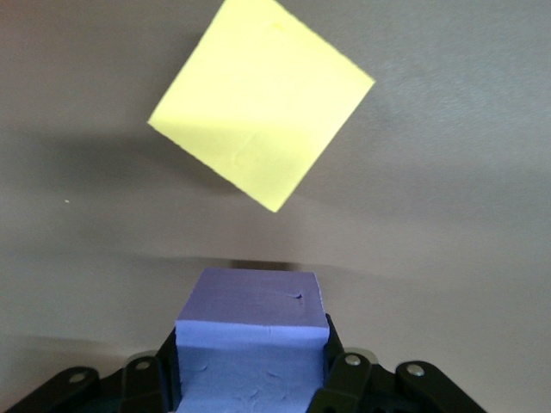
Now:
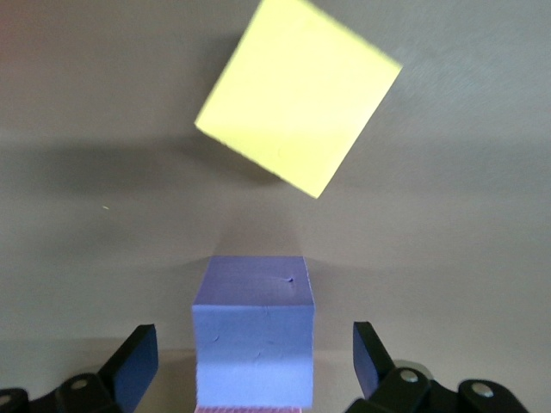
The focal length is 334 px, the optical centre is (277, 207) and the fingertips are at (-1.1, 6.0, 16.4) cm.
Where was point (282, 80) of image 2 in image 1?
[243, 83]
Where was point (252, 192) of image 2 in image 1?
[224, 198]
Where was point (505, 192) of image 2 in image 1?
[490, 223]
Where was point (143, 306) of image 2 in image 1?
[114, 311]
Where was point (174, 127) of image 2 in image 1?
[144, 124]
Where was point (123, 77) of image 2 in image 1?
[96, 67]
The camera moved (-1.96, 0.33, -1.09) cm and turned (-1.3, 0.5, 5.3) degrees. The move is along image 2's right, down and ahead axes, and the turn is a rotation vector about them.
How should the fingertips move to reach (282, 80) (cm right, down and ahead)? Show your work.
Same point in image 1: (243, 83)
Lens distortion: small
With the camera's turn undone = (243, 83) rotated by (1.3, -0.5, -5.3) degrees = (228, 78)
Disparity in x = 228 − 282 = -54 px
Pixels from centre = 228 − 277 = -49 px
Depth = (focal length × move right − pixels from centre × move ahead) / disparity = (334 × (-1.96) − (-49) × (-1.09)) / (-54) = (-654.64 − 53.41) / (-54) = -708.05 / (-54) = 13.1 cm
Right of the camera = (x − centre x) × depth / focal length = (282 − 277) × 13.1 / 334 = 0.2 cm
Down from the camera = (y − centre y) × depth / focal length = (80 − 207) × 13.1 / 334 = -5.0 cm
From the fingertips = (right, down, depth) − fingertips = (0.2, -5.0, 13.1) − (-1.1, 6.0, 16.4) = (1.3, -11.0, -3.3) cm
If I closed now, would that point be between the fingertips? no
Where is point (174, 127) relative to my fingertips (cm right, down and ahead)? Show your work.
Same point in image 1: (144, 124)
Lens distortion: small
With the camera's turn undone = (144, 124) rotated by (1.3, -0.5, -5.3) degrees = (132, 129)
Disparity in x = 132 − 174 = -42 px
Pixels from centre = 132 − 277 = -145 px
Depth = (focal length × move right − pixels from centre × move ahead) / disparity = (334 × (-1.96) − (-145) × (-1.09)) / (-42) = (-654.64 − 158.05) / (-42) = -812.69 / (-42) = 19.3 cm
Right of the camera = (x − centre x) × depth / focal length = (174 − 277) × 19.3 / 334 = -6.0 cm
Down from the camera = (y − centre y) × depth / focal length = (127 − 207) × 19.3 / 334 = -4.6 cm
From the fingertips = (right, down, depth) − fingertips = (-6.0, -4.6, 19.3) − (-1.1, 6.0, 16.4) = (-4.9, -10.6, 2.9) cm
If I closed now, would that point be between the fingertips? no
